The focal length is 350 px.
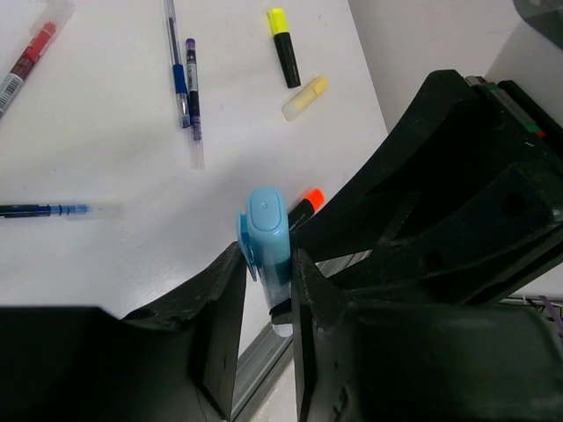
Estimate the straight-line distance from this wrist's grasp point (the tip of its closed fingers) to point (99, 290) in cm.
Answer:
20.4

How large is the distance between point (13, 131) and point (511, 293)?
1.071ft

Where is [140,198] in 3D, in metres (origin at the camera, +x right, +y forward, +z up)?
(-0.130, 0.318, 0.015)

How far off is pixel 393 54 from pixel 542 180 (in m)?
0.695

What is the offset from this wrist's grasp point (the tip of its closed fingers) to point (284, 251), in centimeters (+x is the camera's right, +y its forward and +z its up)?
(0.7, -1.9, 0.3)

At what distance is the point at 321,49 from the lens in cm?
56.8

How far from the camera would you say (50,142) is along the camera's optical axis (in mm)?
267

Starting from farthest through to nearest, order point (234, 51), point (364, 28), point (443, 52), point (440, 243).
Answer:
point (364, 28) → point (443, 52) → point (234, 51) → point (440, 243)

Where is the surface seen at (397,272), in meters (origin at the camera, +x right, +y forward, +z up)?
(0.044, 0.132, -0.023)

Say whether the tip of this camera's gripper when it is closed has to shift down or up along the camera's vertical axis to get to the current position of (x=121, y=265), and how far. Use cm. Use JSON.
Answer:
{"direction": "down", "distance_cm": 2.9}

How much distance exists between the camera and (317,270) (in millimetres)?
111

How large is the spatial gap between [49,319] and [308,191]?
1.583 ft

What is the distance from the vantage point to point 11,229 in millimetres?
245

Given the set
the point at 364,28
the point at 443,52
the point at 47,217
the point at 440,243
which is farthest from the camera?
the point at 364,28

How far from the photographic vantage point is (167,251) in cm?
33.4

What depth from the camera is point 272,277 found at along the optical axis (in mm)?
140

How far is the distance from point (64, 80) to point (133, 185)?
10.0cm

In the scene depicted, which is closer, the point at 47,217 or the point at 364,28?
the point at 47,217

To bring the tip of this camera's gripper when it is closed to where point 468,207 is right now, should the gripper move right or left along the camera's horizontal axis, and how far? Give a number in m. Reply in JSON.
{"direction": "right", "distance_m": 0.069}

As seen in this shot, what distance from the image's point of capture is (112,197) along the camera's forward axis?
29.9 centimetres

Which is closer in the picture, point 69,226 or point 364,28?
point 69,226

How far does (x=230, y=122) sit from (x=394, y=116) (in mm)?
482

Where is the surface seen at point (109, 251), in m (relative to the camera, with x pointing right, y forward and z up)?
(-0.147, 0.294, -0.032)

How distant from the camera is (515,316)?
34 mm

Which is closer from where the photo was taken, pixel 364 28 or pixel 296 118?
pixel 296 118

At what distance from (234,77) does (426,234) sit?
0.355 m

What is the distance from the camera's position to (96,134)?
0.963 ft
